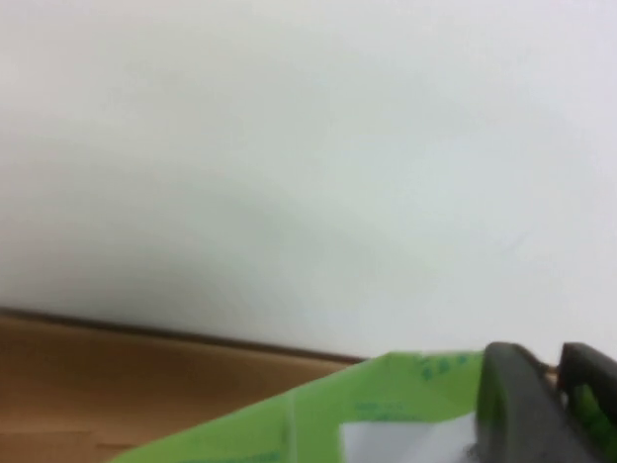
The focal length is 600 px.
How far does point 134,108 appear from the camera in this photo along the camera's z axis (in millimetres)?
220

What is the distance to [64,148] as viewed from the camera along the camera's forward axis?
229 millimetres

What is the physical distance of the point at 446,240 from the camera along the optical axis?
316 mm

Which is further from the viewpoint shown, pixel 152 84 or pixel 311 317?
pixel 311 317

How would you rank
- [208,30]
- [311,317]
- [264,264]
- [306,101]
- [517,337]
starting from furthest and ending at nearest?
1. [517,337]
2. [311,317]
3. [264,264]
4. [306,101]
5. [208,30]

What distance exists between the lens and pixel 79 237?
0.269 meters

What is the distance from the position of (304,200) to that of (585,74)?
12.8 cm

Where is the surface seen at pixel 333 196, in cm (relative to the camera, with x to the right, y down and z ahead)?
(1.2, -1.6, 27.4)

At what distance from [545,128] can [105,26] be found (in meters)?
0.185

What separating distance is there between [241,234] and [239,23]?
4.33 inches

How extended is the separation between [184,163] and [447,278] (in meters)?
0.174

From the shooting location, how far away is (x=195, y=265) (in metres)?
0.298

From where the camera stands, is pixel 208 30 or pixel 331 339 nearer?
pixel 208 30

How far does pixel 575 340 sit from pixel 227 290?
0.902 feet

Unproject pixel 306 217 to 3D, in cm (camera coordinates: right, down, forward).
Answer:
(-0.1, -0.7, 28.3)

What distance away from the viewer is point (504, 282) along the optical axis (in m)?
0.357

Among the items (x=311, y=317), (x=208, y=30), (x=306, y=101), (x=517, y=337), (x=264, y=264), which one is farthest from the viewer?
(x=517, y=337)

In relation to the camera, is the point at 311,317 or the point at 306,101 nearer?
the point at 306,101

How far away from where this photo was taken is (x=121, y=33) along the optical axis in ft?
0.645

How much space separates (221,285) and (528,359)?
0.748 ft

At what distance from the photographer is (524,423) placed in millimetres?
83

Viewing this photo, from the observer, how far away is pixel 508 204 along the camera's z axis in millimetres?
300

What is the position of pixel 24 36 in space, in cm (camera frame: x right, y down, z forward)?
(-9.0, -6.2, 19.2)
